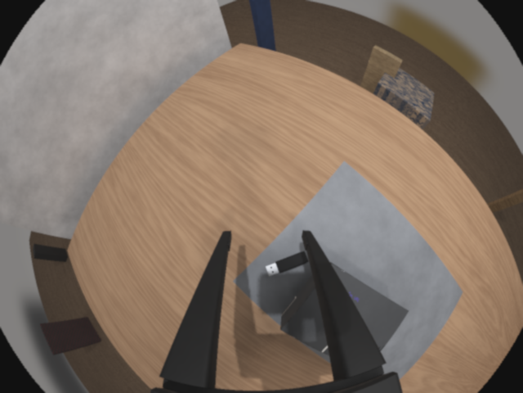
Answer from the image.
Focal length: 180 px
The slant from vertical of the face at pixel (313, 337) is 90°.
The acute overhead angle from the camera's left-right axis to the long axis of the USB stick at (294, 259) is 20°.
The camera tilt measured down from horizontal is 73°.
